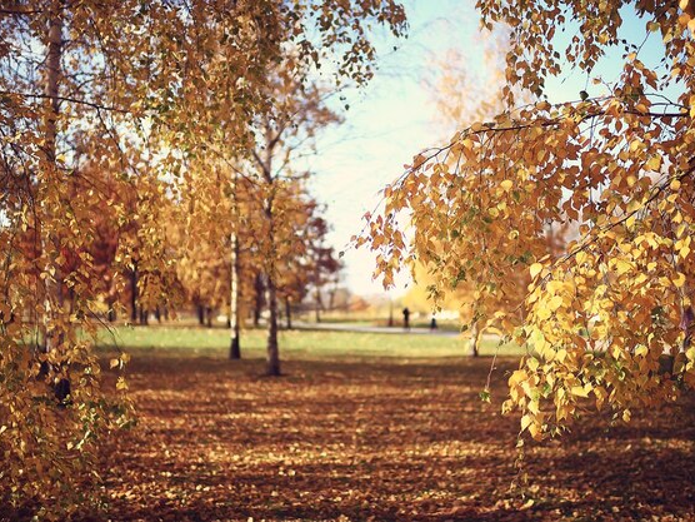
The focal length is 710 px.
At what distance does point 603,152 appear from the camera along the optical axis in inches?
150

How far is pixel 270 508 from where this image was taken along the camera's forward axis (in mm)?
6062

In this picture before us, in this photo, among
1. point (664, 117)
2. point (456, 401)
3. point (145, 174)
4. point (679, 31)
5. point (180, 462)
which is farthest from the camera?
point (456, 401)

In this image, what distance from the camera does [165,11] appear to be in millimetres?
5383

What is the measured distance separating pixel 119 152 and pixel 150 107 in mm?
443

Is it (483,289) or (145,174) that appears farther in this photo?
(145,174)

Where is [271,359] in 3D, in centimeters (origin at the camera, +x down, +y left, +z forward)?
(225, 172, 1611)

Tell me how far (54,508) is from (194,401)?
8139 millimetres

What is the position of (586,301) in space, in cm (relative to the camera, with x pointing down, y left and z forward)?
(19, -116, 343)

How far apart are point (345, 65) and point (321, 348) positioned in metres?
20.4

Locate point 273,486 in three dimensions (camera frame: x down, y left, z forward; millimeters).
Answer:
(2190, 724, 6883)

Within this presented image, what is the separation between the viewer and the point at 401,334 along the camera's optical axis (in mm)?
37437

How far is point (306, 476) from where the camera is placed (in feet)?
24.0

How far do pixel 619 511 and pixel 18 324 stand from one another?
513cm

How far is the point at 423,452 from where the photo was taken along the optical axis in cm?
866

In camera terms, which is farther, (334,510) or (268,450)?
(268,450)

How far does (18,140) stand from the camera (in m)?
4.20

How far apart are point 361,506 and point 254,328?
35.2 metres

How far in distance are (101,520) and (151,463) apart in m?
2.12

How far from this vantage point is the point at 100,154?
16.7 feet

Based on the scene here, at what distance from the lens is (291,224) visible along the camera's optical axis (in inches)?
279

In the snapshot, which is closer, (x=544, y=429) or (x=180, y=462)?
(x=544, y=429)

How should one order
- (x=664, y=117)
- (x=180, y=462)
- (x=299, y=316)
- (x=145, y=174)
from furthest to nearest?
(x=299, y=316), (x=180, y=462), (x=145, y=174), (x=664, y=117)
